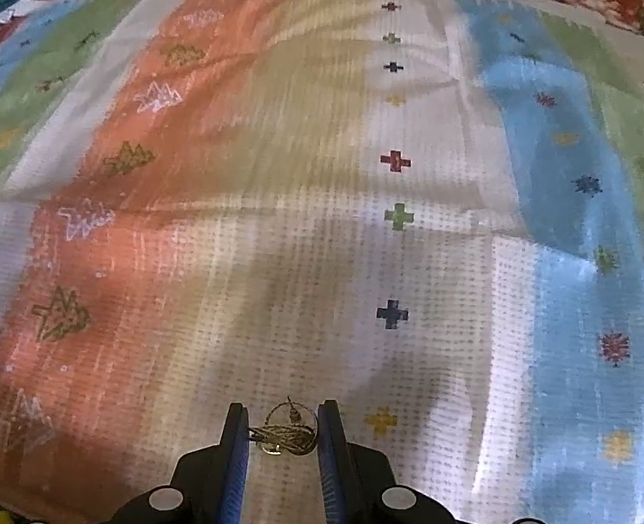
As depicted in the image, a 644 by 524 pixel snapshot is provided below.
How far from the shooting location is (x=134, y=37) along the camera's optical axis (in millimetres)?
379

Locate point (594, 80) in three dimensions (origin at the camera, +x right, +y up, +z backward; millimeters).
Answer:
(286, 198, -361)

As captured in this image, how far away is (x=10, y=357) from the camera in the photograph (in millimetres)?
202

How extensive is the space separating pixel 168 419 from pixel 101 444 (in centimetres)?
4.0

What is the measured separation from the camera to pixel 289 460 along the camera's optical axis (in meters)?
0.18

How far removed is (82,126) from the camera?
1.012 feet

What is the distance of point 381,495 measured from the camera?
7.6 centimetres

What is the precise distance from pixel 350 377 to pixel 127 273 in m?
0.14

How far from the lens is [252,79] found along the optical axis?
330mm

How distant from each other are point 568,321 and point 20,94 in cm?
51.2

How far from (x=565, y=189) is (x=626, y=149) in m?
0.12

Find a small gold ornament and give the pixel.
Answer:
(287, 436)

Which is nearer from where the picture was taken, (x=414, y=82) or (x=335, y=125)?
(x=335, y=125)

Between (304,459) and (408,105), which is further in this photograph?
(408,105)

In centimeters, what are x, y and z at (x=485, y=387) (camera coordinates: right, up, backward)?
(8.3, -6.0, -19.9)

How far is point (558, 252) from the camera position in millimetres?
235

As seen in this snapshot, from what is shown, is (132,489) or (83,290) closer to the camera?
(132,489)

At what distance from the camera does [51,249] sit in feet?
0.79
